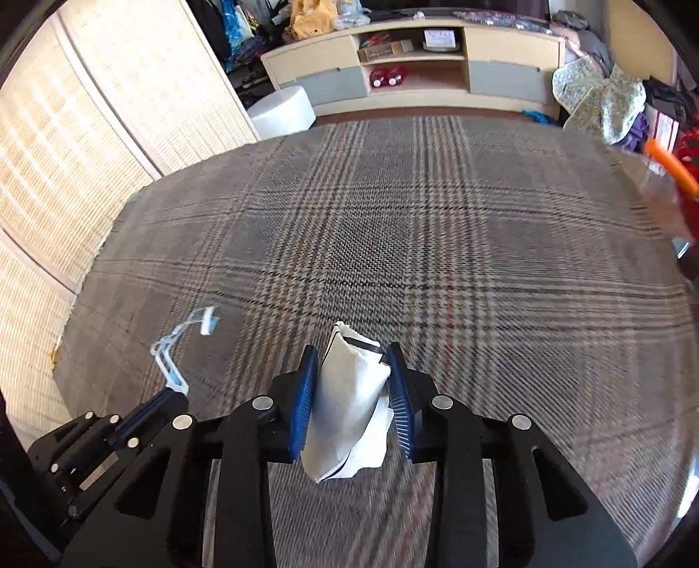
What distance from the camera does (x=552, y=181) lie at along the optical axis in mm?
195

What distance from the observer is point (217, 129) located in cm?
80.2

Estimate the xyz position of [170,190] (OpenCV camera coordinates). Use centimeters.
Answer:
(-34.9, -19.0, 41.7)

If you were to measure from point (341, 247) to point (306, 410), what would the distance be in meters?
0.15

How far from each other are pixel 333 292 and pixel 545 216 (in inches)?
7.55

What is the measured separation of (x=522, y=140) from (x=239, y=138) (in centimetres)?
103.6

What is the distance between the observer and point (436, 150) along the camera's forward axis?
254mm

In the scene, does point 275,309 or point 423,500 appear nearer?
point 423,500

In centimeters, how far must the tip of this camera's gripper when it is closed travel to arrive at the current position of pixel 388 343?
4.5

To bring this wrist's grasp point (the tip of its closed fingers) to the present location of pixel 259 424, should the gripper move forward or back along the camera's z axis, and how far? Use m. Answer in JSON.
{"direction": "back", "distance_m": 0.061}

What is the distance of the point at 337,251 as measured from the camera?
216 mm

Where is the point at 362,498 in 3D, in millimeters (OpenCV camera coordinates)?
(8, 122, 121)

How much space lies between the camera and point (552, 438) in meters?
0.11

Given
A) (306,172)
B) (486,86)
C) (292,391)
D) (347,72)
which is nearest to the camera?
(292,391)

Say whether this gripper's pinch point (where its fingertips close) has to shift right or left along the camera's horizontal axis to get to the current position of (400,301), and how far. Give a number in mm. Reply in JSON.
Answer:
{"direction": "right", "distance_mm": 34}

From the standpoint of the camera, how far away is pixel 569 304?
141mm

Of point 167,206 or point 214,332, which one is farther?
point 167,206

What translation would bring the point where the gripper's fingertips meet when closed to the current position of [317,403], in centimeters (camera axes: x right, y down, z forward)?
(-1.4, 1.0, -2.8)

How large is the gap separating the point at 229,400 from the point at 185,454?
0.445 ft

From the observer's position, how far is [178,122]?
0.64 meters

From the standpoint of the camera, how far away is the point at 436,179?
231 millimetres

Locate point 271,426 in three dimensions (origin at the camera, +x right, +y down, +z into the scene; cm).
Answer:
(-2.3, 4.2, 7.1)

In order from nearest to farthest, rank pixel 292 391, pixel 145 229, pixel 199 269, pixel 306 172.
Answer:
pixel 292 391 < pixel 199 269 < pixel 306 172 < pixel 145 229

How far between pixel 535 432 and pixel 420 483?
0.305ft

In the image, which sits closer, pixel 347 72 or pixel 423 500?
pixel 423 500

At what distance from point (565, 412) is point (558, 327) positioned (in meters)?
0.06

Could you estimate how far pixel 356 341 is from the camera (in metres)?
0.11
